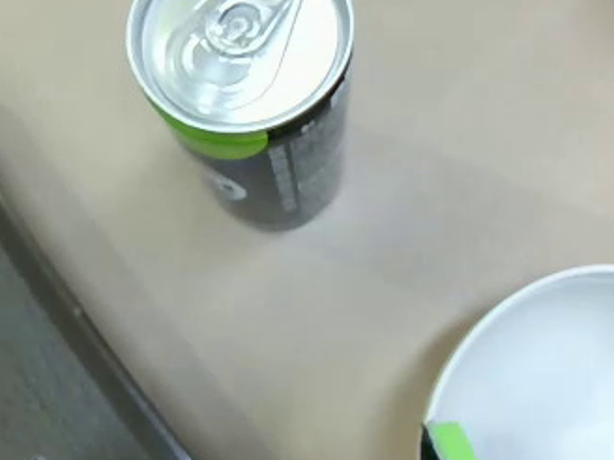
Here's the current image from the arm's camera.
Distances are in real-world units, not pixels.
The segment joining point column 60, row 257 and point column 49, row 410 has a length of 55 mm.
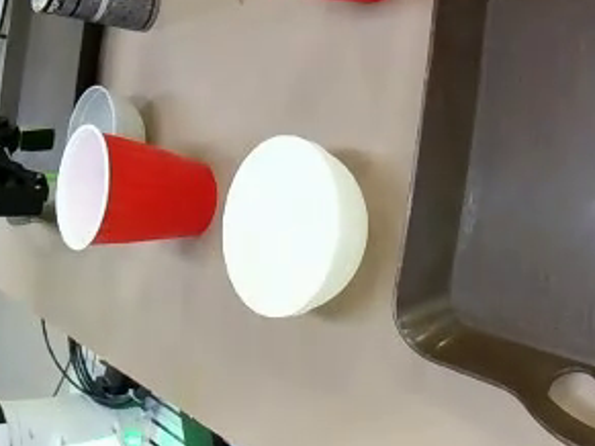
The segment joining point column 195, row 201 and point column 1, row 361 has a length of 3279 mm.
